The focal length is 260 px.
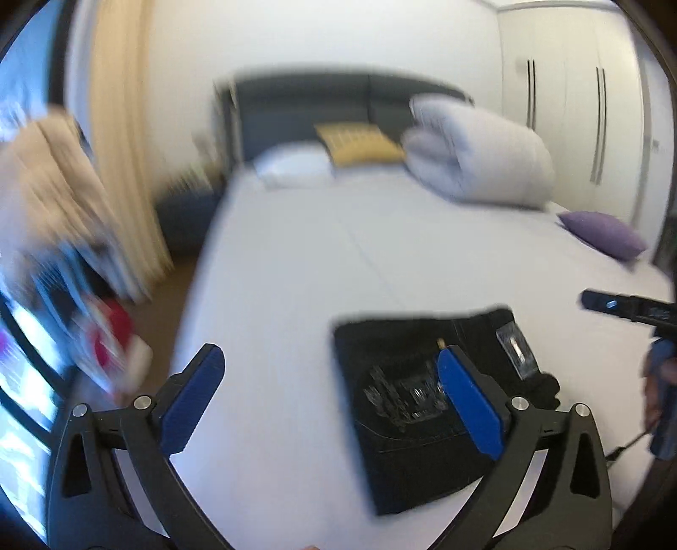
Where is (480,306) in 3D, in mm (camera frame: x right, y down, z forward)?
(272, 57, 423)

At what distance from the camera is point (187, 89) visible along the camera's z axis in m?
1.219

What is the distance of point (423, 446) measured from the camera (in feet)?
0.729

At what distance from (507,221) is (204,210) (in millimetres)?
1609

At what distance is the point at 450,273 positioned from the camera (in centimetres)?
51.5

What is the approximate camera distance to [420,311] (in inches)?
16.47

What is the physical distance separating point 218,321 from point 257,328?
0.074m

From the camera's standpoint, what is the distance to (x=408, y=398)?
0.277 metres

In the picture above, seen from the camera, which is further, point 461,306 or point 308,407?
point 461,306

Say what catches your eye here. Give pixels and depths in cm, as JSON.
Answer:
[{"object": "bed", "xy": [296, 262], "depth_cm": 56.1}]

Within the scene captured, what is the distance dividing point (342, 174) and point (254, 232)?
700mm

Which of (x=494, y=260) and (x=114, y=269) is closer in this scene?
(x=494, y=260)

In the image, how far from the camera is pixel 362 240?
2.118ft

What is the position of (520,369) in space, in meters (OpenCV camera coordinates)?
(0.270, 0.136, 0.286)

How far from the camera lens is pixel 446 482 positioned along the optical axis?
0.597 feet

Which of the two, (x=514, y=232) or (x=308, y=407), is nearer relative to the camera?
(x=308, y=407)

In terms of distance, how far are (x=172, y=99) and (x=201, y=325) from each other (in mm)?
1743

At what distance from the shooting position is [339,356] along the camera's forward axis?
34.1 cm
